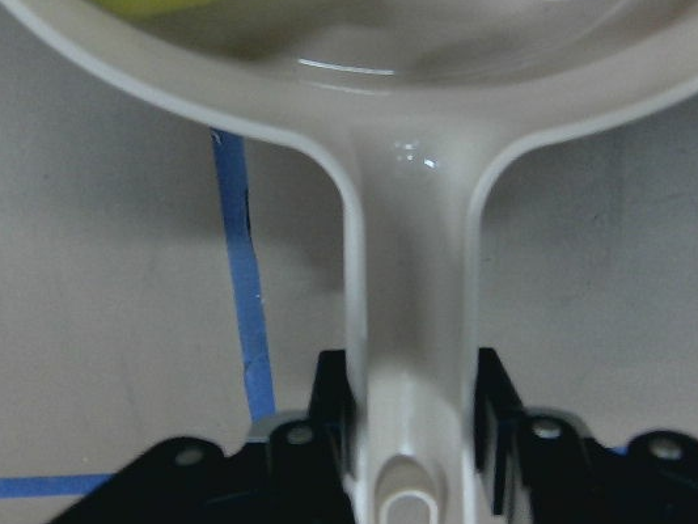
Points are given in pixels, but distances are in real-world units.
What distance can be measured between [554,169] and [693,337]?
8.5cm

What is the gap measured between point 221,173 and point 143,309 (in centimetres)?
5.8

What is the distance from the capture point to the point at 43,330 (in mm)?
220

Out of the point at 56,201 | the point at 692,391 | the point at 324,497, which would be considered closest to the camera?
the point at 324,497

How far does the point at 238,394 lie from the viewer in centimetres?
22.9

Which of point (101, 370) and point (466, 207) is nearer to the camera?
point (466, 207)

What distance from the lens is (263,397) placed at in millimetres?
230

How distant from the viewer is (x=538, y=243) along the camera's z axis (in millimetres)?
212

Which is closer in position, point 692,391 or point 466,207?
point 466,207

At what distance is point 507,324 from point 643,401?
0.210ft

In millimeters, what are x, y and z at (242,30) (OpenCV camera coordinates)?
(-30, -66, 172)

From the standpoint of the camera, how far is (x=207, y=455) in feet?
0.339

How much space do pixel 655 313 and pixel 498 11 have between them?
0.406 ft

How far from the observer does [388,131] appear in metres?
0.152

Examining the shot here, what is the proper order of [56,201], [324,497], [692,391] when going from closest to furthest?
[324,497], [56,201], [692,391]

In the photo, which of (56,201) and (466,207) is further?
(56,201)

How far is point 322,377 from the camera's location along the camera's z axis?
136 mm

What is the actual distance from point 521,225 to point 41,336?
0.176m

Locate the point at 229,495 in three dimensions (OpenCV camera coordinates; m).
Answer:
(-0.019, 0.037, 0.097)

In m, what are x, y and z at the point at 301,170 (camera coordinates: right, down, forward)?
(-0.016, -0.031, 0.206)

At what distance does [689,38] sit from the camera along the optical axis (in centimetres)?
15.0

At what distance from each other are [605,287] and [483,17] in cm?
10.5

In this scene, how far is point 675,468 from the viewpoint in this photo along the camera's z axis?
0.320ft
